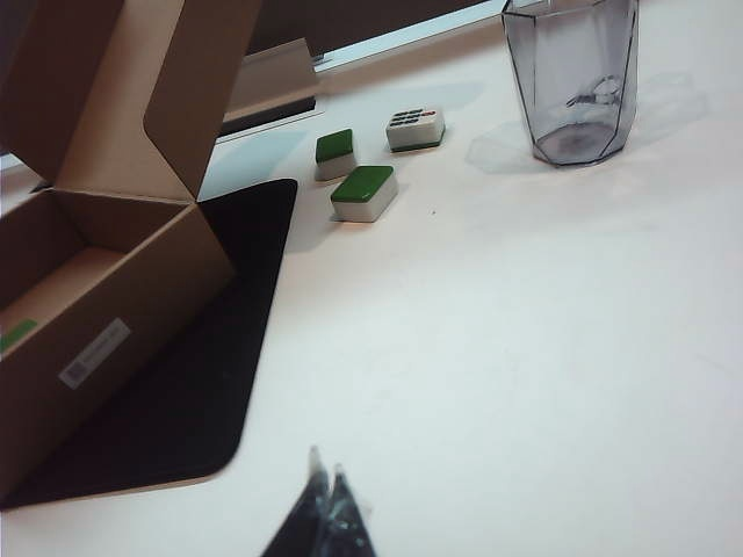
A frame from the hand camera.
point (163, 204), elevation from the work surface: 6.0 cm
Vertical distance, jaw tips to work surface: 11.3 cm
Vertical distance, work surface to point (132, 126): 8.8 cm
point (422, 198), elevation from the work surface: 0.0 cm
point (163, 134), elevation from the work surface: 10.9 cm
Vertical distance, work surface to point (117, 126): 8.9 cm
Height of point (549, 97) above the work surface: 5.2 cm
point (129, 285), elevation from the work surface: 5.1 cm
